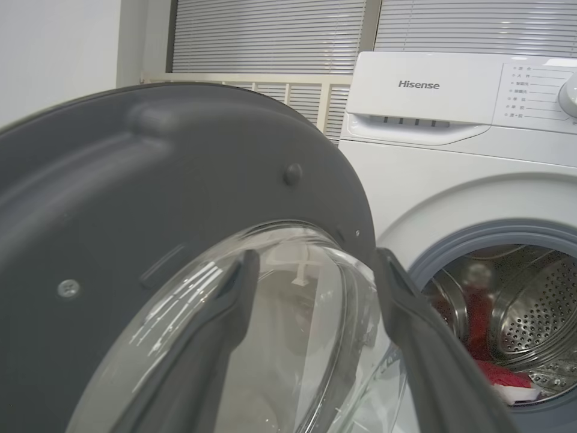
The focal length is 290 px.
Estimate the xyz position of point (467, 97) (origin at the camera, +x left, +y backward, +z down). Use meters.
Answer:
(-0.243, -0.382, -0.162)

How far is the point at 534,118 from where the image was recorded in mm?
342

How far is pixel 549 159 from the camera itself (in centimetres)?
33.5

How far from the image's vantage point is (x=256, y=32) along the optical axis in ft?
5.099

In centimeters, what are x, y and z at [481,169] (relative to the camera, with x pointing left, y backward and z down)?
(-26.2, -37.5, -6.4)

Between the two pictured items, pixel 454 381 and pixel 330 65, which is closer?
pixel 454 381

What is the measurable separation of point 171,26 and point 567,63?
6.497 feet

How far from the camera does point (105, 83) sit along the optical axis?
1.340m

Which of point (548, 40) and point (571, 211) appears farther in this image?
point (548, 40)

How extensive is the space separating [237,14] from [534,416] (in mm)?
1942

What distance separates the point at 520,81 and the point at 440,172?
0.150 m

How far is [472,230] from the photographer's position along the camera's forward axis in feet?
1.292

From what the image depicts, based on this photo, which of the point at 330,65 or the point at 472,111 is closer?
the point at 472,111

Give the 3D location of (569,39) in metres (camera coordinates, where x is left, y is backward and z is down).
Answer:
(-1.013, -0.949, -0.647)

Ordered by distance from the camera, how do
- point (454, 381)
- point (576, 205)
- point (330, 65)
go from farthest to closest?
point (330, 65) > point (576, 205) > point (454, 381)

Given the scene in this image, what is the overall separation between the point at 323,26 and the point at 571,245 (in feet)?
4.645

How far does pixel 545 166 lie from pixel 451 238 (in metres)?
0.147

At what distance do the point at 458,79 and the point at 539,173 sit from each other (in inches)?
6.53

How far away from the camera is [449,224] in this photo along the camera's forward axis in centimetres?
40.9

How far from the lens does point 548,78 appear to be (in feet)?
1.110

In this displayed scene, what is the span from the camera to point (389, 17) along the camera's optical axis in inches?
49.10

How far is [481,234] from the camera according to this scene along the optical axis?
0.388 m

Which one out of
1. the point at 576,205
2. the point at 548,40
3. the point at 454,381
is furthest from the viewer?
the point at 548,40
